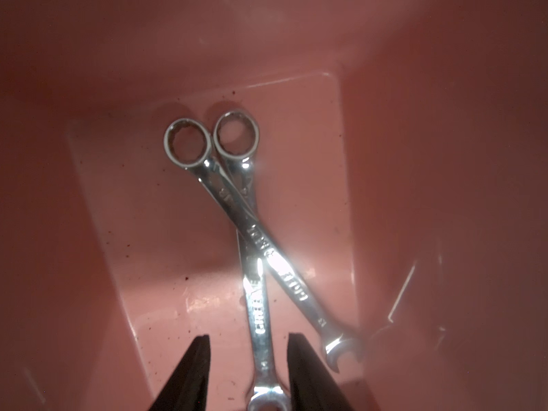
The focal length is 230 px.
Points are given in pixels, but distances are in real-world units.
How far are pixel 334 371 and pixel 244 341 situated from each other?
2.47 inches

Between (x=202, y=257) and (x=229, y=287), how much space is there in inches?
0.91

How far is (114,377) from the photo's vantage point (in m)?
0.111

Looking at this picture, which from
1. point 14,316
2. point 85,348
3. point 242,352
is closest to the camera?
point 14,316

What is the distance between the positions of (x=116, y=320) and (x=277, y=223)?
0.331 ft

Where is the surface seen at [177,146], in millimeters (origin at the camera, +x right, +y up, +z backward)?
(-49, 28, -111)

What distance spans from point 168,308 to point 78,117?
0.103 m

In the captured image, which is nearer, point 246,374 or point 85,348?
point 85,348

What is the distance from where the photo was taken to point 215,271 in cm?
12.7

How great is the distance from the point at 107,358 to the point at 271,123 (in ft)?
0.456

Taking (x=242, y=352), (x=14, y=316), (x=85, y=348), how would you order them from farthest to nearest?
1. (x=242, y=352)
2. (x=85, y=348)
3. (x=14, y=316)

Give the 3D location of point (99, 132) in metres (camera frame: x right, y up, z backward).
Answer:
(-0.085, 0.033, -0.104)

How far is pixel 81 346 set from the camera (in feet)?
0.310

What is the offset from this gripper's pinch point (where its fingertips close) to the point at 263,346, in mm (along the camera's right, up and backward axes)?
(2, -28, -43)

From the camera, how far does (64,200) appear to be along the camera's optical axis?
96 mm

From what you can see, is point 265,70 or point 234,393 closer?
point 265,70

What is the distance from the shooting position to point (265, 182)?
124mm

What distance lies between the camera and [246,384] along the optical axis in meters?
0.144

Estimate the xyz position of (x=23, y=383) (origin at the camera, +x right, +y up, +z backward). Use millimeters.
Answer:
(-86, -57, -70)

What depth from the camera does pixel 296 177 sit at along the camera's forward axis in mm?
127

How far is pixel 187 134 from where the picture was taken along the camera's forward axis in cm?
11.1

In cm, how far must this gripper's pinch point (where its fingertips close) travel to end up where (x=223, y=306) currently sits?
4.3

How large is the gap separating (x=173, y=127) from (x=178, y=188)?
0.028 m

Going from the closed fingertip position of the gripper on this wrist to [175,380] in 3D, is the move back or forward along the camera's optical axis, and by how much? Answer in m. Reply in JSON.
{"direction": "back", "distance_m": 0.030}

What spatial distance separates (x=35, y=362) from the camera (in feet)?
0.245

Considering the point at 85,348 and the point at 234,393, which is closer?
the point at 85,348

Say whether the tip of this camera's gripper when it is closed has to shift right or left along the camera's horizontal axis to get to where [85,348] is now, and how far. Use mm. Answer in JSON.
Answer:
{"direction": "left", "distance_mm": 77}
